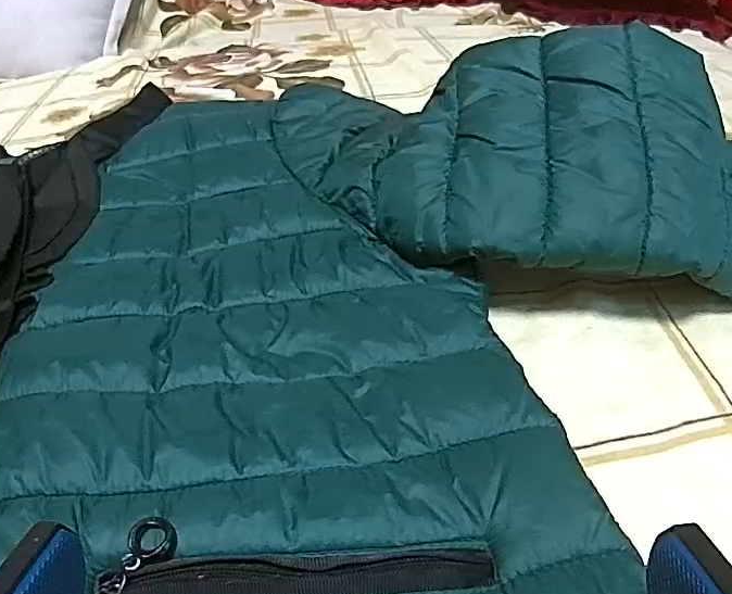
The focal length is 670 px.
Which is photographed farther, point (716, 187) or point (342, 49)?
point (342, 49)

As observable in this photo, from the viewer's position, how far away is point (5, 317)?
27.1 cm

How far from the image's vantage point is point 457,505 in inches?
7.62

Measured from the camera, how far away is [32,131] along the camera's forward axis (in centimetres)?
53.8

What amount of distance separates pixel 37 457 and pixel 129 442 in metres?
0.034

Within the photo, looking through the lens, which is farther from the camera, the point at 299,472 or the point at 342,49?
the point at 342,49

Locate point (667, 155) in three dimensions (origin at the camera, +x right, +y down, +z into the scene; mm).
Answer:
(142, -68, 290)

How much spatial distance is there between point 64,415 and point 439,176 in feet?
0.628

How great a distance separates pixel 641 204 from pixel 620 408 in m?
0.091

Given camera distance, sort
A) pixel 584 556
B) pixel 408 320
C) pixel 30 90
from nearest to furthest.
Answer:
pixel 584 556 < pixel 408 320 < pixel 30 90

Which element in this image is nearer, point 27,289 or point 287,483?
point 287,483

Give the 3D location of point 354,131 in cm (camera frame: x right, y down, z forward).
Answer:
(-0.7, -10.0, 39.8)

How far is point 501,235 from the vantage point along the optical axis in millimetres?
279

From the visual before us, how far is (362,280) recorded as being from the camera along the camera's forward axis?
0.959 feet

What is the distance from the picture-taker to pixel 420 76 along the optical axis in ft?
1.939

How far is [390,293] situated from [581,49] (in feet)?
0.575

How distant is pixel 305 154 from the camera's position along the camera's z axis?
380mm

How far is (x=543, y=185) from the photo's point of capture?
28.7 centimetres

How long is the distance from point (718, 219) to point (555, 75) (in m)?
0.112

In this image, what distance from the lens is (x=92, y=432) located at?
0.217m

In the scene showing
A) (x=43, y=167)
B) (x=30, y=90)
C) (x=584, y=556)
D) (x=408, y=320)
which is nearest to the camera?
(x=584, y=556)

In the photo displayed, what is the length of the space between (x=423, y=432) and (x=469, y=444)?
0.016 meters

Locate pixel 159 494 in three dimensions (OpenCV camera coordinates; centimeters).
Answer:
(-6.5, 6.1, 19.7)
